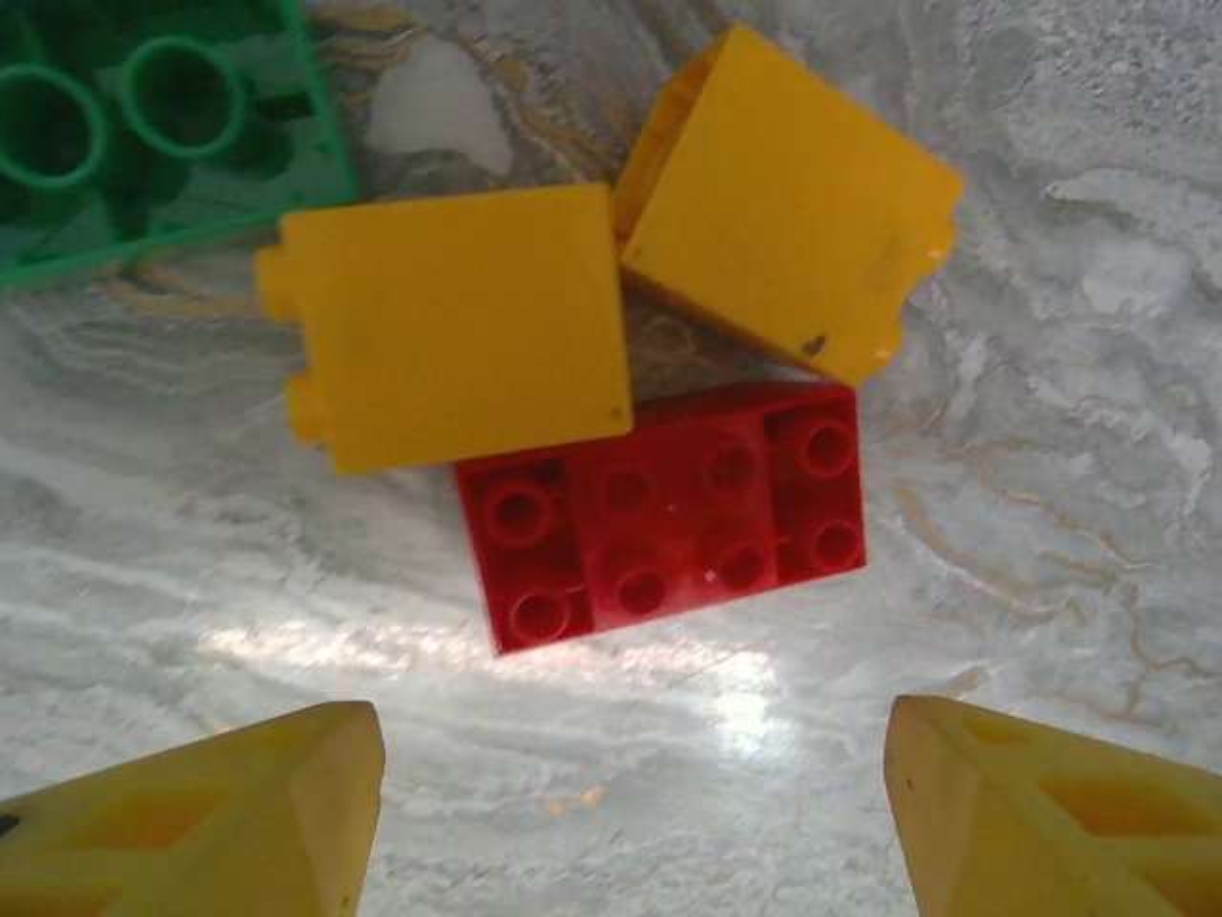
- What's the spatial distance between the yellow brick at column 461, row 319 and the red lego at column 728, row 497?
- about 1.9 in
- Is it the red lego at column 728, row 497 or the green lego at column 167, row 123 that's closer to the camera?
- the green lego
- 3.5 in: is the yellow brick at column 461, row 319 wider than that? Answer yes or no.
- no
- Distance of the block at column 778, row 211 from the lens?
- about 3.8 in
